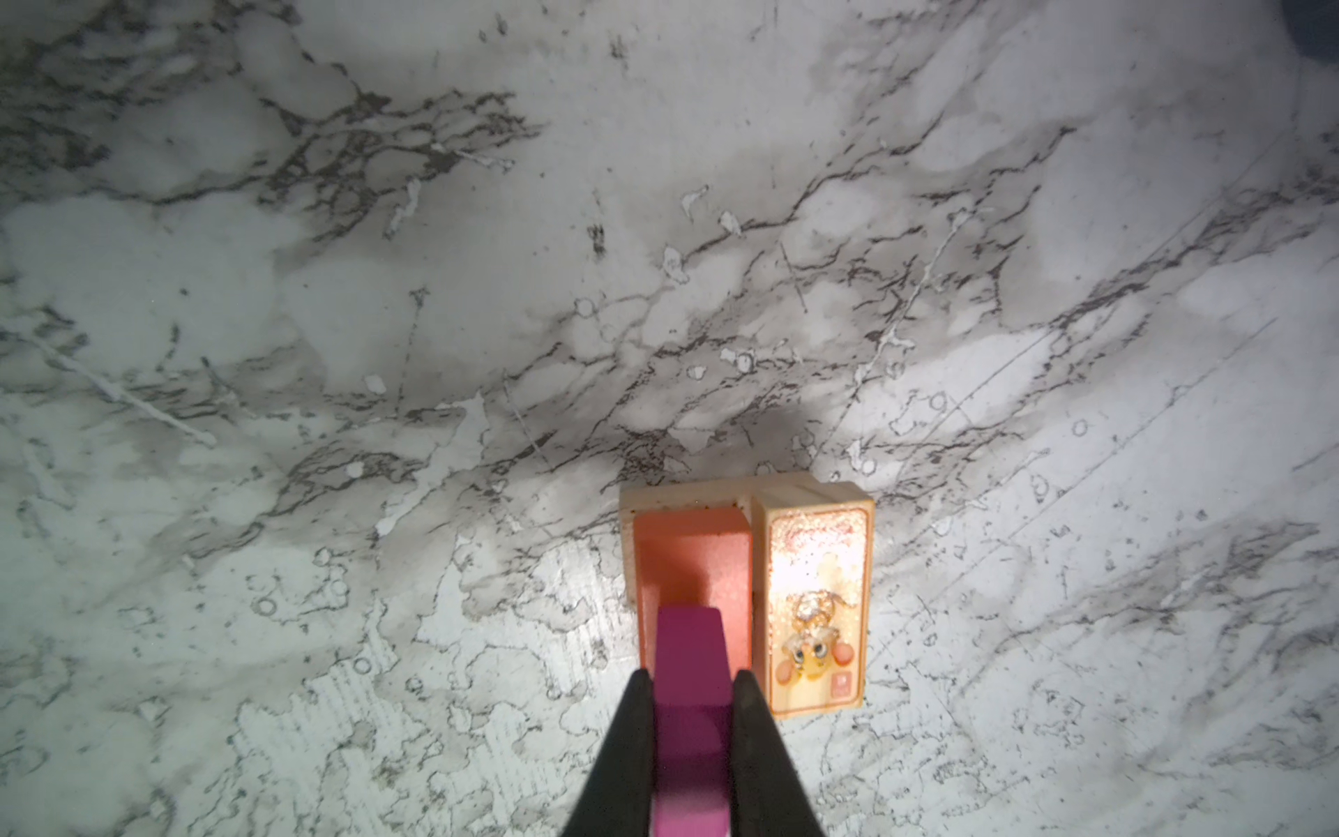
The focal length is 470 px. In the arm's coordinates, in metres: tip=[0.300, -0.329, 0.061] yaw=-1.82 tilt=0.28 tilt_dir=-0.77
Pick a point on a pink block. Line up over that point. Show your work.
Pink block: at (694, 692)
Going straight down, the gripper lands at: (685, 700)
Error right in the picture ≈ 0.001 m
Error up in the picture ≈ 0.007 m
Picture right, in the arm's axes = (cos(yaw), sin(yaw)) = (cos(-1.82), sin(-1.82)) = (-0.247, -0.969)
Picture up, in the arm's axes = (-sin(yaw), cos(yaw)) = (0.969, -0.247)
Move = error right × picture right + error up × picture up = 0.001 × (-0.247, -0.969) + 0.007 × (0.969, -0.247) = (0.007, -0.003) m
Target = tip + move = (0.300, -0.329) + (0.007, -0.003) = (0.307, -0.332) m
Length of the move = √(0.007² + (-0.003)²) = 0.008 m
Lined up to begin with (within 0.02 m)? 0.008 < 0.02, so yes
